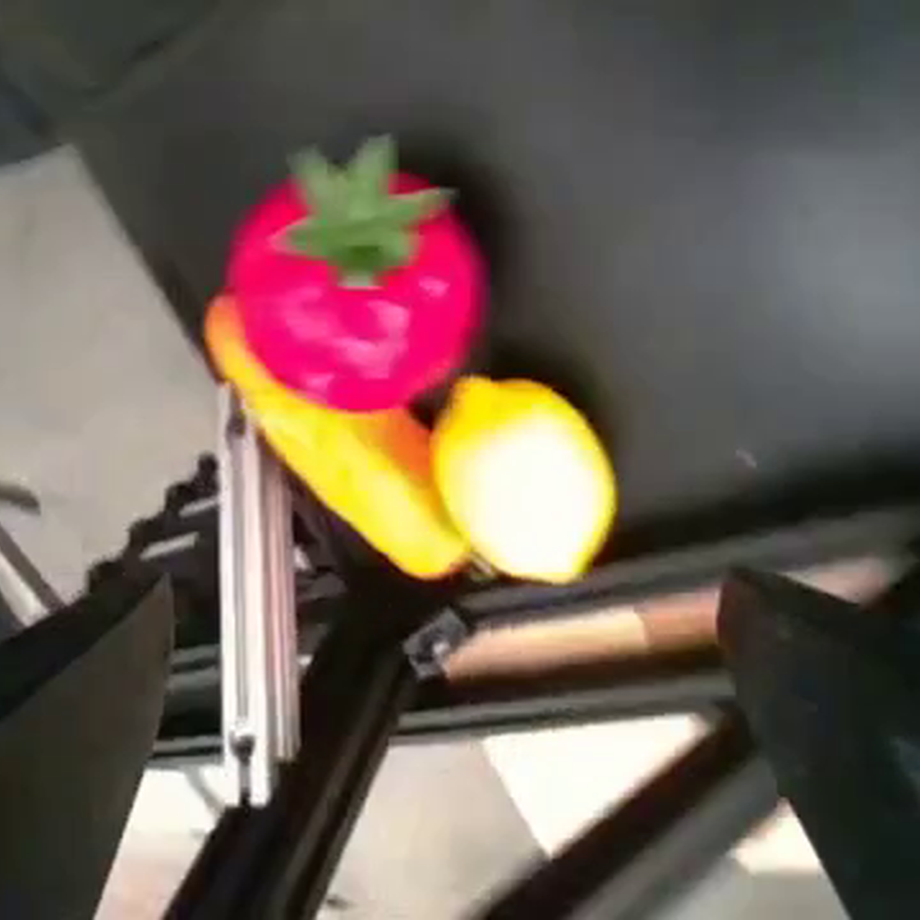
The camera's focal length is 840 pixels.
Q1. If the photo is rotated 180 degrees, on which side of the yellow lemon does the orange carrot appear, right or left?
A1. Right.

Q2. In the horizontal range covered by the red strawberry located at <356, 284> and the yellow lemon, is the red strawberry located at <356, 284> at the right or left end?
A2. Left.

Q3. Suppose the image is mirrored top-to-bottom; is the red strawberry located at <356, 284> then positioned higher in it than the yellow lemon?
A3. No.

Q4. After turning the picture upside down, would the red strawberry located at <356, 284> end up nearer the top edge than the yellow lemon?
A4. No.

